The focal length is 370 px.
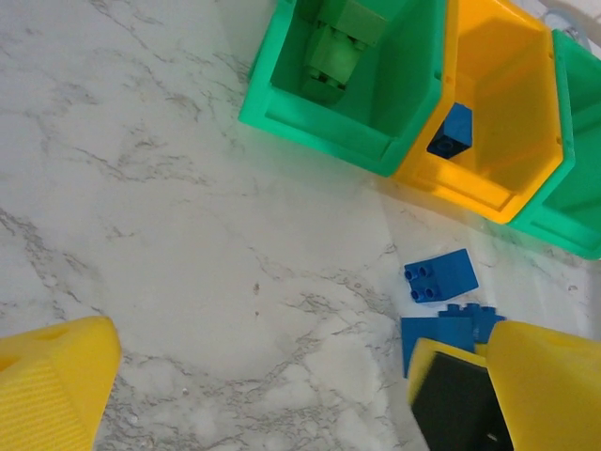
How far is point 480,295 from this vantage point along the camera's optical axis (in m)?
0.32

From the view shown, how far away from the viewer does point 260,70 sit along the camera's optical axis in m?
0.23

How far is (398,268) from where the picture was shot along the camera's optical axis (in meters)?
0.29

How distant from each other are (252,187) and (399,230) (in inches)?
5.04

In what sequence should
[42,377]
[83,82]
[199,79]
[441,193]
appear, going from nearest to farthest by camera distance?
[42,377], [83,82], [199,79], [441,193]

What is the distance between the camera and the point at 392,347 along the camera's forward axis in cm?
27.4

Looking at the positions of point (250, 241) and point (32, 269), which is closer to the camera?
point (32, 269)

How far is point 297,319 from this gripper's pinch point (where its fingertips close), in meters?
0.16

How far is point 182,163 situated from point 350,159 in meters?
0.12

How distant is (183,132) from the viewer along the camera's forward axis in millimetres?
253

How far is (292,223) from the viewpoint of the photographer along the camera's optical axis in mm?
268

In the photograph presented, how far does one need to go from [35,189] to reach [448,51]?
0.28m

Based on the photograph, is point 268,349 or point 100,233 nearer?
point 100,233

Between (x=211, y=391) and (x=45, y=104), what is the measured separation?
201mm

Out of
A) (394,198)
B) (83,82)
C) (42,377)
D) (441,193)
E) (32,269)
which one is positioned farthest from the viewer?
(394,198)

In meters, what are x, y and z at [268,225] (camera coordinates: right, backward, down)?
(-0.022, -0.260, 0.001)

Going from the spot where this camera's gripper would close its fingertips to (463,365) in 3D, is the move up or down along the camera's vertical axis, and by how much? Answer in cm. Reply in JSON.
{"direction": "down", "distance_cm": 3.8}

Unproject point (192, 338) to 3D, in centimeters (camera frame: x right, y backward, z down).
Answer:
(-6.5, -22.2, 6.9)

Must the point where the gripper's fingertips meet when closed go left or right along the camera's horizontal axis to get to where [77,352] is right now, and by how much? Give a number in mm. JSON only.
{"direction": "left", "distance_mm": 49}

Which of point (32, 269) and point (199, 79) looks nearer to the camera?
point (32, 269)

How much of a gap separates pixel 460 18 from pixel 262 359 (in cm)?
33.1

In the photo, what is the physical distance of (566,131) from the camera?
0.963 feet

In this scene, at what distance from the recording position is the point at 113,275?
0.21m

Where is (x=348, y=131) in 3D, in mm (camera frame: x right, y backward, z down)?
(34, -255, -64)

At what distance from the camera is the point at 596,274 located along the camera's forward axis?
15.55 inches

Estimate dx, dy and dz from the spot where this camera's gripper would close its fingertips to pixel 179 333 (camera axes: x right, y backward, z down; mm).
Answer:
(-73, -125, 36)

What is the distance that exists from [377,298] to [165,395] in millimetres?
159
